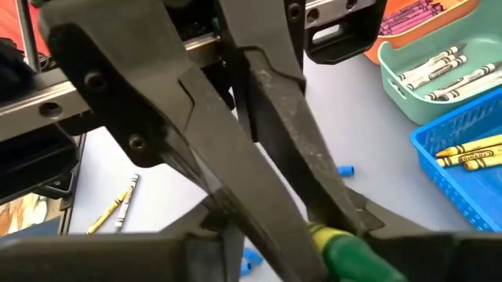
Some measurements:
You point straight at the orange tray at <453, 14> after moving 214 millimetres right and 87 millimetres up.
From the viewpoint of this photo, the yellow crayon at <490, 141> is 240 millimetres away.
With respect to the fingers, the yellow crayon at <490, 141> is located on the right.
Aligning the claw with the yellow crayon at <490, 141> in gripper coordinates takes 219 millimetres right and 30 millimetres down.
